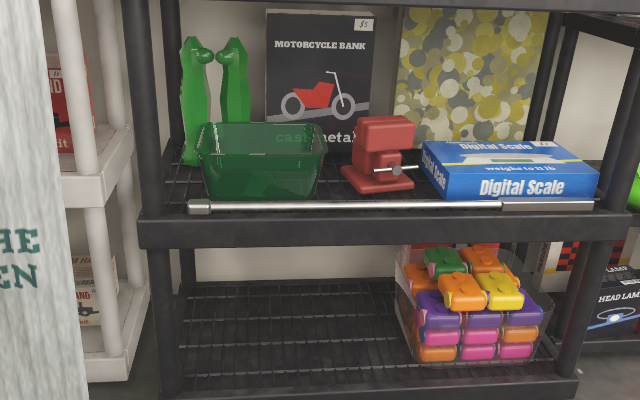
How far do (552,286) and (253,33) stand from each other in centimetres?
114.9

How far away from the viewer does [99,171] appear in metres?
1.168

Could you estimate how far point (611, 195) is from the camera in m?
1.146

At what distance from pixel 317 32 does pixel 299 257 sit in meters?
0.722

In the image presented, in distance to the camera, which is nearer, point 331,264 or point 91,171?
point 91,171

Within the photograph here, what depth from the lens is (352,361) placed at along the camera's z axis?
137.7cm

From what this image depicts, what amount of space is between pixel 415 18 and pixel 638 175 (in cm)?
61.1

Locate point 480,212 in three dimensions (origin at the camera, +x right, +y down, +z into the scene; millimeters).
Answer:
(324, 25, 1123)

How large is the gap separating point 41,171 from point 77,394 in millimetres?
497

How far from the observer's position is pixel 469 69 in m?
1.362

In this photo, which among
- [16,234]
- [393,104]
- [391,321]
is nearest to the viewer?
[16,234]

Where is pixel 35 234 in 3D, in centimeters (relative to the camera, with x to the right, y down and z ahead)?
(-54.1, 6.6, 105.6)

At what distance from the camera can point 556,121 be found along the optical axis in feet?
5.038

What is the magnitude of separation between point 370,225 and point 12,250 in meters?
0.688

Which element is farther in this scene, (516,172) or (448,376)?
(448,376)

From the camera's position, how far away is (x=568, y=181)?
3.842ft

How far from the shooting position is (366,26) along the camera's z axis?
1.270 m

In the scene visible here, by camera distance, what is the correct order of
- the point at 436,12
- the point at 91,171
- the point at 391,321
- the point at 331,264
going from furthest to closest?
1. the point at 331,264
2. the point at 391,321
3. the point at 436,12
4. the point at 91,171

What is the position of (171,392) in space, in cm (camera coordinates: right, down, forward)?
(-32.8, 42.5, 122.7)

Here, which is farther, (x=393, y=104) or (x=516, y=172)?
(x=393, y=104)

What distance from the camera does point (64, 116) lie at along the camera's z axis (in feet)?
3.970

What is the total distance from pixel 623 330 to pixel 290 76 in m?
1.129

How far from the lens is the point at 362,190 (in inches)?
45.88
